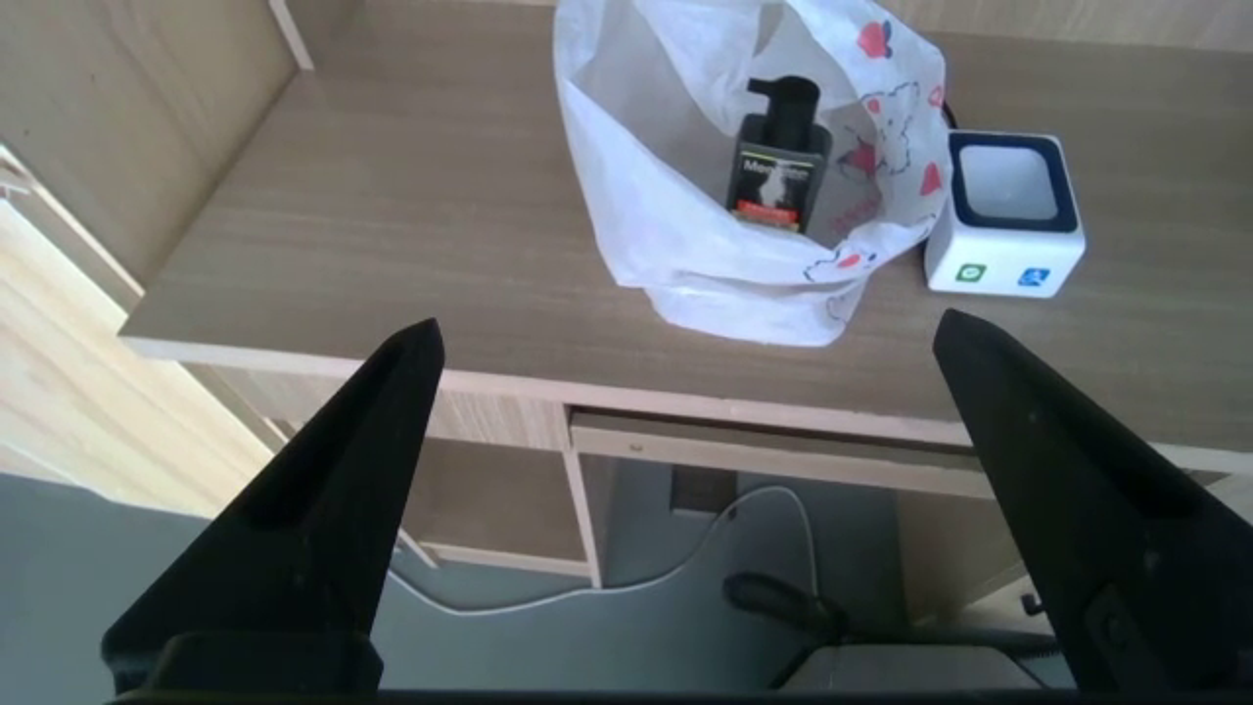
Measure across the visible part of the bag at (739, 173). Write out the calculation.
Physical size ≈ 24.8 cm
Endpoints: (578, 173), (948, 173)
Size in pixels = 948 - 578 = 370 px
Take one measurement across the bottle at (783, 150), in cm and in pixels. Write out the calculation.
Physical size ≈ 6.0 cm
Endpoints: (737, 141), (827, 160)
Size in pixels = sqrt((827 - 737)^2 + (160 - 141)^2) = 92 px
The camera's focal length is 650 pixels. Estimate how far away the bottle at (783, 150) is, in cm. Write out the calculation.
Distance from the camera = focal length * physical size / size in pixels = 650 * 6.0 / 92 = 42.4 cm
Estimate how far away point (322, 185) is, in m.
0.544
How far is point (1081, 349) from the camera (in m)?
0.463
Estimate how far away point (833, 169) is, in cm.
54.9
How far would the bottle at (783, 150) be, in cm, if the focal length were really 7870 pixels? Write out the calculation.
Distance from the camera = focal length * physical size / size in pixels = 7870 * 6.0 / 92 = 513.3 cm
